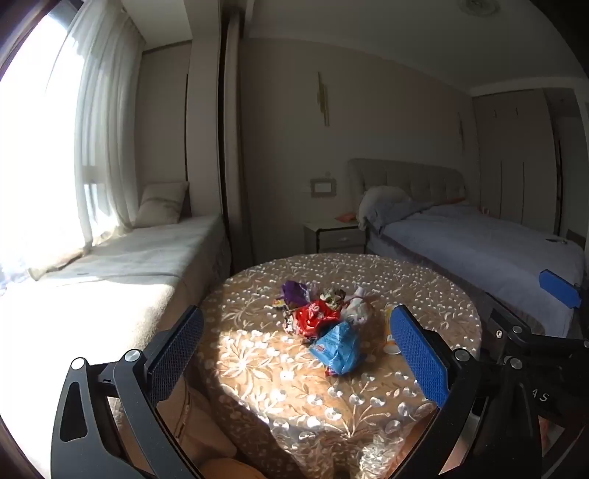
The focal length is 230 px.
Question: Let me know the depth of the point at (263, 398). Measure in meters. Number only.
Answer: 0.295

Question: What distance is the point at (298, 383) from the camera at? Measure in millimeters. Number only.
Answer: 324

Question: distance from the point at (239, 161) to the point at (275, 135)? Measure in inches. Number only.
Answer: 23.2

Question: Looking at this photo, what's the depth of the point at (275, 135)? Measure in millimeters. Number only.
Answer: 1956

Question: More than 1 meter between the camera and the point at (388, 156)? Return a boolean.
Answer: True

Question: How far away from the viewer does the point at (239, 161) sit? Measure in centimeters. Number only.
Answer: 159.5

